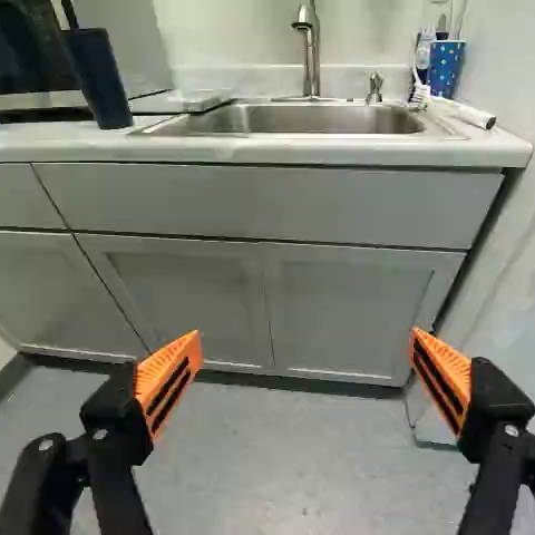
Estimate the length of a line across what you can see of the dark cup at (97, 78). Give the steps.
True size ≈ 7.6 cm
Edges: (79, 84), (118, 72)
Apparent size = √((118 - 79)² + (84 - 72)²) = 41 px
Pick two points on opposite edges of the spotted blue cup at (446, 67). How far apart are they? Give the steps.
True size ≈ 8.5 cm
Edges: (430, 66), (461, 69)
Apparent size = √((461 - 430)² + (69 - 66)²) = 31 px
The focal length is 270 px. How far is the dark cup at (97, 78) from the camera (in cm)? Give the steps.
Depth = focal length × true size / apparent size = 270 × 7.6 / 41 = 50.0 cm
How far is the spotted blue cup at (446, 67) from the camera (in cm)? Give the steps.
Depth = focal length × true size / apparent size = 270 × 8.5 / 31 = 74.0 cm
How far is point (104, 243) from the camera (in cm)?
64.9
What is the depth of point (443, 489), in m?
0.758
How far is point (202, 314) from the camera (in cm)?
80.4
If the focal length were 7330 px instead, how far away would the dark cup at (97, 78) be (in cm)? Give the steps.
Depth = focal length × true size / apparent size = 7330 × 7.6 / 41 = 1358.7 cm
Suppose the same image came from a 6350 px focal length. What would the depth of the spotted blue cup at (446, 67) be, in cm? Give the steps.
Depth = focal length × true size / apparent size = 6350 × 8.5 / 31 = 1741.1 cm
